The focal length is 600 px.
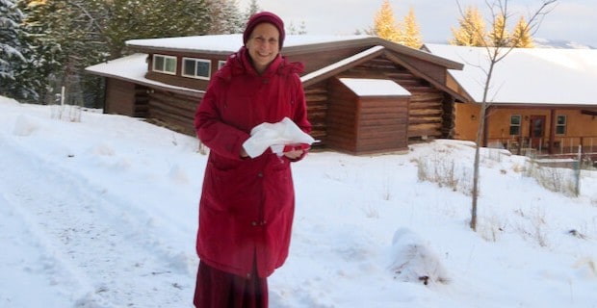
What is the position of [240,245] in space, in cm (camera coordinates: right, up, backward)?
(-31, -50, -322)

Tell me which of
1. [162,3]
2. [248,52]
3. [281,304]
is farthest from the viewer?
[162,3]

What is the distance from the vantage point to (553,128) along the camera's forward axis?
28219mm

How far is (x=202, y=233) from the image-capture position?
3305 mm

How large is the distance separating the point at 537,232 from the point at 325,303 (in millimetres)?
3835

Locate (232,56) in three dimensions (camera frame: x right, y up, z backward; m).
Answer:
(-0.37, 0.54, -3.31)

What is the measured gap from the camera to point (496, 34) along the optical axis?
7746mm

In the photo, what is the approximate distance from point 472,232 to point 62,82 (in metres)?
29.0

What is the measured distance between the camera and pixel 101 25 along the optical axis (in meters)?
35.2

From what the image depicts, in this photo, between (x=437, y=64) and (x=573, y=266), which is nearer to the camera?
(x=573, y=266)

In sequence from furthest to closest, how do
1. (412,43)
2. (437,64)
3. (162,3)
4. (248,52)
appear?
1. (412,43)
2. (162,3)
3. (437,64)
4. (248,52)

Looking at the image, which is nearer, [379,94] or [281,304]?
[281,304]

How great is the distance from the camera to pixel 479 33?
314 inches

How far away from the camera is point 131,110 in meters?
24.5

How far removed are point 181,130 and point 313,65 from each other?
4996mm

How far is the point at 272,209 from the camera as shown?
3236 millimetres

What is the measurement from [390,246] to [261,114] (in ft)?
9.17

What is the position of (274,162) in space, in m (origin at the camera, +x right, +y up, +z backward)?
(-0.13, -0.04, -3.23)

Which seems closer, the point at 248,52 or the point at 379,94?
the point at 248,52

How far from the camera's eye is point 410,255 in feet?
16.6

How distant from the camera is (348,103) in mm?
17891

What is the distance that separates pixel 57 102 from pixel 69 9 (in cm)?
700

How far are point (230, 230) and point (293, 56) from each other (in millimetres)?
14292
